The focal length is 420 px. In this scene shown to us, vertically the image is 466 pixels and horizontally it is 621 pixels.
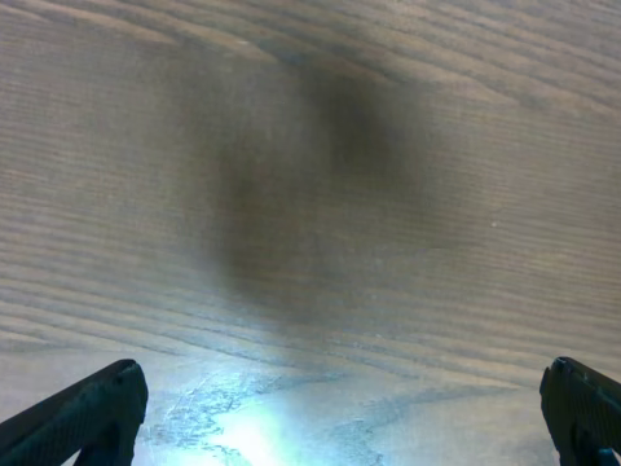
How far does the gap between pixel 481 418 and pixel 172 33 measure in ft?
0.975

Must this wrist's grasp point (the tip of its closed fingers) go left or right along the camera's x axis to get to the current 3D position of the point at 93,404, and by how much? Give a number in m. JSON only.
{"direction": "left", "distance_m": 0.046}

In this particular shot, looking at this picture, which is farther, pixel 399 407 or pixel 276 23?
pixel 276 23

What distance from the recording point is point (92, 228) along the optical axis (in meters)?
0.243

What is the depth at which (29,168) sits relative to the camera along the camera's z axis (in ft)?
0.808

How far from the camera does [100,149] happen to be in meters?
0.250

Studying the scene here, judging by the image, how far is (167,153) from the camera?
0.826 feet

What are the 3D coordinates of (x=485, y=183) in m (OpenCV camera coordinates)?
(0.112, -0.032, 0.260)

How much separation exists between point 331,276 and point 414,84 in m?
0.134

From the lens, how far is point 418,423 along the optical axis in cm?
23.7

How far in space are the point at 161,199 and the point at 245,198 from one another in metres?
0.047

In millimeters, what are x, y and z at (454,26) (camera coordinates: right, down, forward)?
(97, -139, 274)

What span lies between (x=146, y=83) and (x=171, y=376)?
0.556ft

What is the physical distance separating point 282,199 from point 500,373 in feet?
0.548

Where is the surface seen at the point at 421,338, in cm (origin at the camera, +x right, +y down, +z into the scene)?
(6.6, 6.2, 24.4)

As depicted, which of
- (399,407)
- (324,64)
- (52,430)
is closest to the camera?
(52,430)

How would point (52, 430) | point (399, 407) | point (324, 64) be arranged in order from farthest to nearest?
1. point (324, 64)
2. point (399, 407)
3. point (52, 430)

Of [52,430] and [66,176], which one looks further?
[66,176]

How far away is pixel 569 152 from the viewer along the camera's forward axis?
267mm

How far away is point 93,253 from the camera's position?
241 mm

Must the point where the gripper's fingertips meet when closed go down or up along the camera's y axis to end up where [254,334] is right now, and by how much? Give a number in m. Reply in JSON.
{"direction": "down", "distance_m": 0.023}

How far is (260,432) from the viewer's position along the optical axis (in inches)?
9.14

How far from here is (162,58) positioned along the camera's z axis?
0.260 m

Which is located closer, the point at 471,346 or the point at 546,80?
the point at 471,346

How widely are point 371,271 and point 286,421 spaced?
0.317 ft

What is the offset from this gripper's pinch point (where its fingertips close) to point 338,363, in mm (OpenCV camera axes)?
(9, 40, 145)

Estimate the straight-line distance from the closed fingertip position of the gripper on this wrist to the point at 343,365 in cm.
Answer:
15.1
